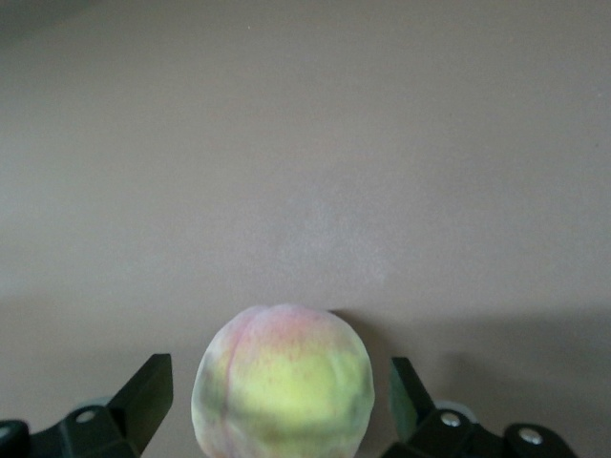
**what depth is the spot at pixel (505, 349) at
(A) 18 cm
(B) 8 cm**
A

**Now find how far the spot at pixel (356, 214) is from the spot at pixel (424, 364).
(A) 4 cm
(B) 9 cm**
B

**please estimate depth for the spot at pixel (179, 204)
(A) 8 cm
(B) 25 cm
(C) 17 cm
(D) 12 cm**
B

